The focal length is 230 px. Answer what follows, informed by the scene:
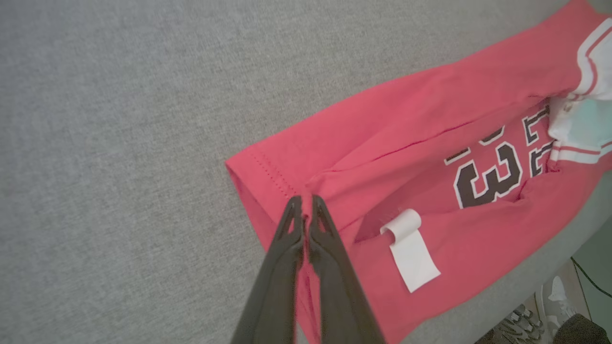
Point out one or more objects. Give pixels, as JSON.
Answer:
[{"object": "red hem", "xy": [306, 188]}, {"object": "shoe", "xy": [530, 317]}]

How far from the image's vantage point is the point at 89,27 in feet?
0.43

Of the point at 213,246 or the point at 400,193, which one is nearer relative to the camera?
the point at 213,246

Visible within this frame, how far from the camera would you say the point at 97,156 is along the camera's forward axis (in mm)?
125

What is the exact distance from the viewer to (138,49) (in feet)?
0.45

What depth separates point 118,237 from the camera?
12.3cm

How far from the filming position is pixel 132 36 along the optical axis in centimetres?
13.7

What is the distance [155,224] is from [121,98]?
0.247 feet

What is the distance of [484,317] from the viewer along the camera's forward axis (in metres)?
0.20

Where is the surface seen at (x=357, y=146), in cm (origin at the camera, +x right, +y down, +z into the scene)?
(3.3, -2.3, 15.1)

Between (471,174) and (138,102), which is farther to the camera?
(471,174)

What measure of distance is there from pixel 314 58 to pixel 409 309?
18.4 centimetres

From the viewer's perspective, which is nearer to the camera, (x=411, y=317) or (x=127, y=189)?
(x=127, y=189)

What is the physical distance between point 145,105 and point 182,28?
5.6 centimetres

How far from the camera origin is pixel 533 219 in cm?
19.0

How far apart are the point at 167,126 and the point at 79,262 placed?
0.09m

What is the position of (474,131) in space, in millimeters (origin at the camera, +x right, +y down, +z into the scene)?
(123, -37, 168)

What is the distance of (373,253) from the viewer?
0.15 metres
